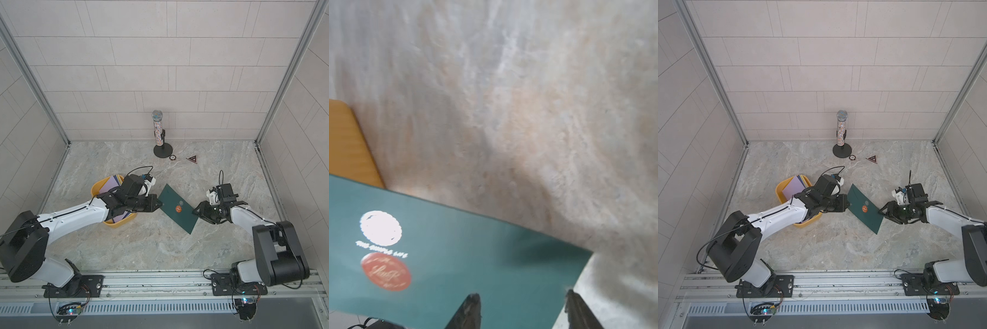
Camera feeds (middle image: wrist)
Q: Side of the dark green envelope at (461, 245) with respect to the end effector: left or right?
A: Should be left.
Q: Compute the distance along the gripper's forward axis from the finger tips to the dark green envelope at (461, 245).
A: About 4.0 cm, forward only.
